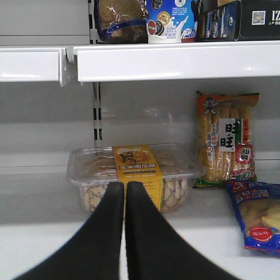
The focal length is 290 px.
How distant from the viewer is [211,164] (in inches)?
23.83

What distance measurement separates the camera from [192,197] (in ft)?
1.907

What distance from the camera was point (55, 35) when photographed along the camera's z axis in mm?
585

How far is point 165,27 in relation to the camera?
1.235 ft

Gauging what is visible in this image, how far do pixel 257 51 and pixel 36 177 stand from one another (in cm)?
55.5

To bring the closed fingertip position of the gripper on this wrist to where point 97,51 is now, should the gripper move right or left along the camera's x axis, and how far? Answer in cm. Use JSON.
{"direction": "left", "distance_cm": 3.2}

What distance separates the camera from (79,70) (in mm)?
254

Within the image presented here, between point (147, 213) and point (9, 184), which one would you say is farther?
point (9, 184)

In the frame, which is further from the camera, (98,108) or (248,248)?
(98,108)

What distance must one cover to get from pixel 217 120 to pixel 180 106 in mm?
89

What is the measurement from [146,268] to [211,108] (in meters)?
0.572

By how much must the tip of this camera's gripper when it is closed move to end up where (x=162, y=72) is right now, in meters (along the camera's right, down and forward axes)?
(0.026, -0.088, 0.139)

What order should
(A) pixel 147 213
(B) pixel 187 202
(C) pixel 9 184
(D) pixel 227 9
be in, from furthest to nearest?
(C) pixel 9 184 → (B) pixel 187 202 → (D) pixel 227 9 → (A) pixel 147 213

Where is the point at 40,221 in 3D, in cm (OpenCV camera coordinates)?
(-17.4, 14.4, 50.6)

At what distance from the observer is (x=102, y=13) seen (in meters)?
0.492

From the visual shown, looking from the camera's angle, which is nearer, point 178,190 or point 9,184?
point 178,190

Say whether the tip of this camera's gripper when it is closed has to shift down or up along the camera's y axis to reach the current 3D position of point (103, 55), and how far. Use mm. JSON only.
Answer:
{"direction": "up", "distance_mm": 103}

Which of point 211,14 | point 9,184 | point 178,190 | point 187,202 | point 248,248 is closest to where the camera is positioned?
point 211,14

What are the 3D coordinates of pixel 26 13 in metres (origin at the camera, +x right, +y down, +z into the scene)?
(-0.229, -0.256, 0.569)

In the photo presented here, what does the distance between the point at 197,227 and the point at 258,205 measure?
0.105 meters

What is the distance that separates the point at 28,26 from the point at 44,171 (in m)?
0.326

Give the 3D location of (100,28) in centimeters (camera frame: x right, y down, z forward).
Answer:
(-6.9, -19.6, 50.0)

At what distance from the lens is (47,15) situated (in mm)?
573

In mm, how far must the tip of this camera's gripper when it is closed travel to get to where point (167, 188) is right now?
374

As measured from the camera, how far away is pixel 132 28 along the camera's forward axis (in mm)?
492

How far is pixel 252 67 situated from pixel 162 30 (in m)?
0.156

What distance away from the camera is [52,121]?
0.642 metres
